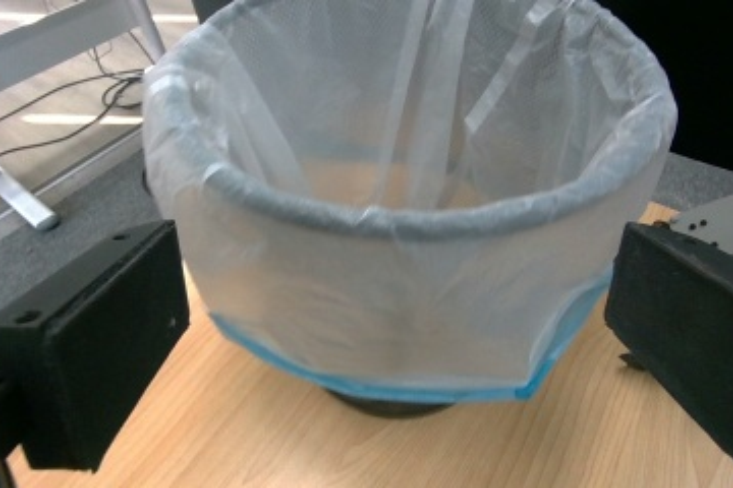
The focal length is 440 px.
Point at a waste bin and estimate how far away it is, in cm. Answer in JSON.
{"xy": [406, 149], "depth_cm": 36.5}
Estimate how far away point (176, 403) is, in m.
0.383
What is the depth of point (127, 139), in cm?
166.5
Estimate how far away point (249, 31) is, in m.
0.265
